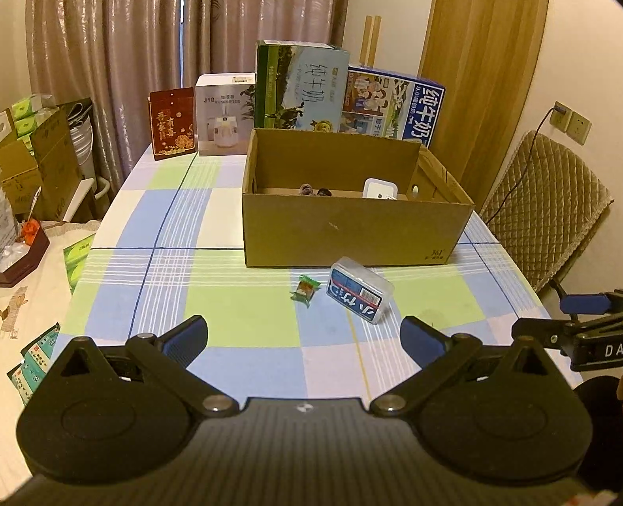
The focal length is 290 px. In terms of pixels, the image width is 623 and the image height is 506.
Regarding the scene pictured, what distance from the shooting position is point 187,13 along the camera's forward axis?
0.969m

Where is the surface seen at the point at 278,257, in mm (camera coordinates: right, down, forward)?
(-48, 7, 424)

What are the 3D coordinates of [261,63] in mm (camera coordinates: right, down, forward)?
(-104, -403, 527)

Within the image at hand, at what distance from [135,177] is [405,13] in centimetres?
93.7

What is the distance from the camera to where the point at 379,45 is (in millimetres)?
896

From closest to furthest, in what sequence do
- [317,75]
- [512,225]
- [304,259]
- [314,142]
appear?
[304,259] → [314,142] → [317,75] → [512,225]

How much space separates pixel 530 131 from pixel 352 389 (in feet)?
3.402

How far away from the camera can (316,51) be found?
1.731 ft

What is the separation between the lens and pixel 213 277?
411 mm

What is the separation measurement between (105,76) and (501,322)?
1869 mm

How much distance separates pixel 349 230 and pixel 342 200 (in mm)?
52

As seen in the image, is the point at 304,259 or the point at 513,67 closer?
the point at 304,259

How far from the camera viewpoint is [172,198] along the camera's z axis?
530mm

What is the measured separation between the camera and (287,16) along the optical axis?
1134mm

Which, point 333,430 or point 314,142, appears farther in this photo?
point 314,142

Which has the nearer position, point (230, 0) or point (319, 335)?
point (319, 335)

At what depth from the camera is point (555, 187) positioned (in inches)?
27.71

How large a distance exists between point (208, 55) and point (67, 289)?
125.5 centimetres

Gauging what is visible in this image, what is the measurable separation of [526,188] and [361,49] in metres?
0.853

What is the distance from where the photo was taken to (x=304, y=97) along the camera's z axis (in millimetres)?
607

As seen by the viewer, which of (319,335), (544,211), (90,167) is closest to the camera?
(319,335)

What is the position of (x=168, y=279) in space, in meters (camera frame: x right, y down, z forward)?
(-0.209, 0.039, 0.397)

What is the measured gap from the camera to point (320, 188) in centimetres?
59.7
